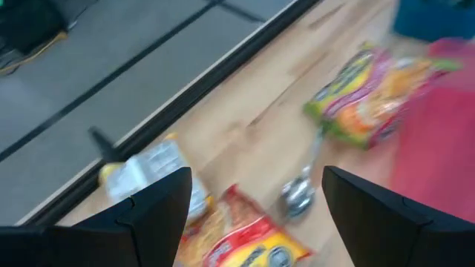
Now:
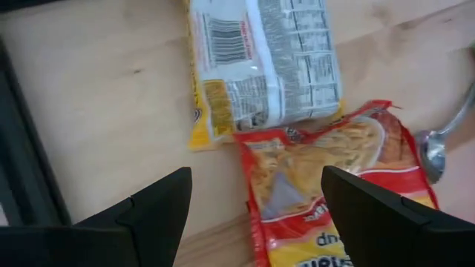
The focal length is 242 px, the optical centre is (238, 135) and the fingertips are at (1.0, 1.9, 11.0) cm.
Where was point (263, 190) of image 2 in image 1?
out of view
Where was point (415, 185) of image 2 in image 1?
[262, 230]
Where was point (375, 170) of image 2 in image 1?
[229, 234]
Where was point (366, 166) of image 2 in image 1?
[222, 234]
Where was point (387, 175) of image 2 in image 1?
[237, 233]
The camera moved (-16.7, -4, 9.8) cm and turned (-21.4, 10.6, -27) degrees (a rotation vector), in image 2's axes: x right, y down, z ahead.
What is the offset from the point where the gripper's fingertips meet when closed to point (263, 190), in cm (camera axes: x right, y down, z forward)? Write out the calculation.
Match in image 1: out of view, so can't triangulate
Depth by eye ≈ 15.0 cm
Right of the camera = (x - centre x) * depth / focal length = (263 - 238) * 15.0 / 242 = 1.5 cm
Down from the camera = (y - centre y) * depth / focal length = (190 - 135) * 15.0 / 242 = 3.4 cm
From the fingertips = (right, down, depth) - fingertips = (1.5, 3.4, 15.0) - (1.0, 1.9, 11.0) = (0.5, 1.5, 4.0) cm
Between the fingers? no
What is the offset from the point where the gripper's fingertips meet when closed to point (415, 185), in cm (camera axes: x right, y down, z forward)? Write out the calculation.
Match in image 1: (262, 230)
Lens distortion: small
With the camera's turn undone = (262, 230) rotated by (21.4, -10.6, 27) degrees = (195, 129)
Shift in x = 195 - 415 = -220 px
Pixels from centre = 195 - 238 = -43 px
Depth = (focal length * move right - pixels from centre * move ahead) / shift = (242 * (-16.7) - (-43) * 9.8) / (-220) = (-4041.4 - (-421.4)) / (-220) = -3620 / (-220) = 16.5 cm
Right of the camera ≈ 12.2 cm
Down from the camera ≈ 3.5 cm
From the fingertips = (right, down, depth) - fingertips = (12.2, 3.5, 16.5) - (1.0, 1.9, 11.0) = (11.2, 1.6, 5.5) cm
Between the fingers? no
